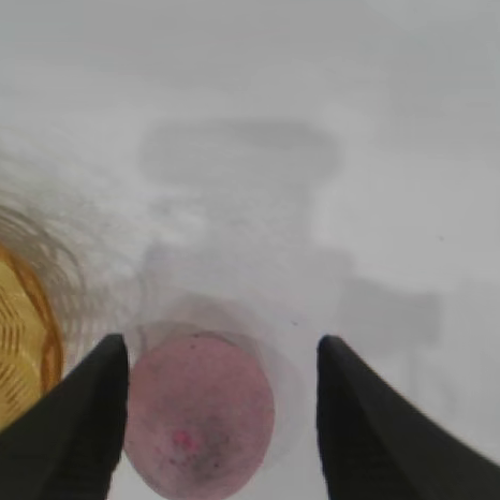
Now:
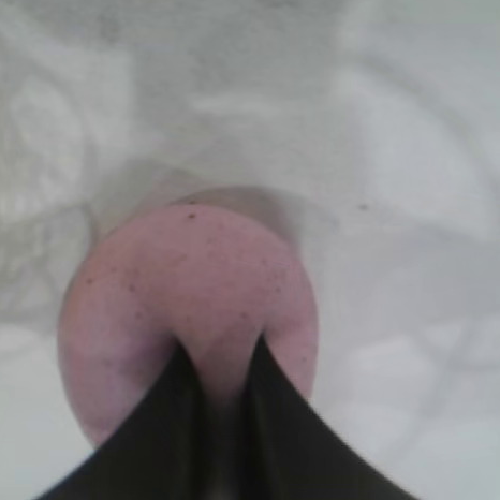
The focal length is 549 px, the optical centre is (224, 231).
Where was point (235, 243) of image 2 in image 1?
[220, 342]
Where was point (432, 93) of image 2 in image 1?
[322, 261]
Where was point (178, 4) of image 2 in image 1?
[190, 223]
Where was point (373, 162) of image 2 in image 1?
[296, 298]
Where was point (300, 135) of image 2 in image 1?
[255, 285]
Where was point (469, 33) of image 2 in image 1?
[335, 232]
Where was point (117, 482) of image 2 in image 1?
on the gripper
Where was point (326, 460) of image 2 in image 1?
on the gripper
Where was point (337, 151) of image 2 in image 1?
[276, 293]
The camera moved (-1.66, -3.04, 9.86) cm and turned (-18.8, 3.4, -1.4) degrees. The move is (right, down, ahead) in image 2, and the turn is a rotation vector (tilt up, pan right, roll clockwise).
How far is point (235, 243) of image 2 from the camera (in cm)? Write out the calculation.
Same point in image 1: (220, 342)
Lens distortion: small
Without the rotation = (220, 342) rotated by (18.8, -3.4, 1.4) degrees = (187, 159)
Parallax in y = 159 - 243 = -84 px
Pixels from centre = 159 - 231 = -72 px
Depth = (focal length · move down - pixels from centre · move ahead) / parallax = (549 · (-3.04) - (-72) · 9.86) / (-84) = (-1668.96 - (-709.92)) / (-84) = -959.04 / (-84) = 11.4 cm
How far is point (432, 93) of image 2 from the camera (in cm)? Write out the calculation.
Same point in image 1: (322, 261)
Lens distortion: small
Without the rotation = (322, 261) rotated by (18.8, -3.4, 1.4) degrees = (293, 80)
Parallax in x = 293 - 432 = -139 px
Pixels from centre = 293 - 224 = 69 px
Depth = (focal length · move right - pixels from centre · move ahead) / parallax = (549 · (-1.66) - 69 · 9.86) / (-139) = (-911.34 - 680.34) / (-139) = -1591.68 / (-139) = 11.5 cm
